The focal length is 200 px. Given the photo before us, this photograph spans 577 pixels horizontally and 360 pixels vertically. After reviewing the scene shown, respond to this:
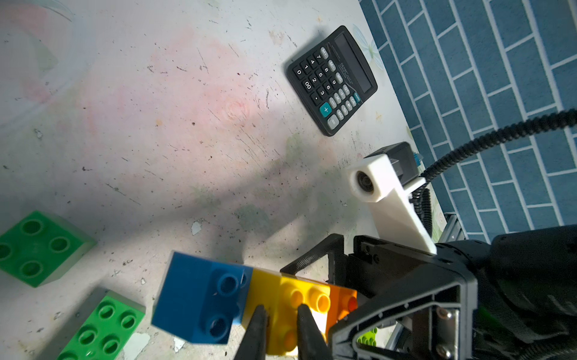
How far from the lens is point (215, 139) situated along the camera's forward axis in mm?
231

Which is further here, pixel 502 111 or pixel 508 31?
pixel 502 111

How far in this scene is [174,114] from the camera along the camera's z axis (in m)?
0.212

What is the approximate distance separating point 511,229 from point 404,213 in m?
0.591

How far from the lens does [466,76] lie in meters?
0.441

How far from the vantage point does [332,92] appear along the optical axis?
0.324 meters

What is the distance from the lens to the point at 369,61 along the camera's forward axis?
449 millimetres

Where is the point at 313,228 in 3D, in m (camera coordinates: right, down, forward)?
(0.044, 0.046, 0.284)

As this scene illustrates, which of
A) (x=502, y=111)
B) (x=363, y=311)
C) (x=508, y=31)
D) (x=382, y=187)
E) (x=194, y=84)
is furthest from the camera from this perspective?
(x=502, y=111)

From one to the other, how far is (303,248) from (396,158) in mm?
166

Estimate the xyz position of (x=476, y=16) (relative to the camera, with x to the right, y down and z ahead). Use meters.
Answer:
(0.383, -0.327, 0.399)

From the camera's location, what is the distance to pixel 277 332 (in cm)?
8.7

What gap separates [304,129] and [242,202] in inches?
5.81

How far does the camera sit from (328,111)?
31.7cm

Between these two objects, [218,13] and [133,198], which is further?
[218,13]

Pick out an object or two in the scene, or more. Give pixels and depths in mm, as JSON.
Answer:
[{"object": "yellow brick", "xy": [281, 299], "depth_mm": 91}]

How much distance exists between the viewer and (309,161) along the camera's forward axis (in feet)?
0.991

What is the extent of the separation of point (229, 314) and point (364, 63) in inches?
15.90
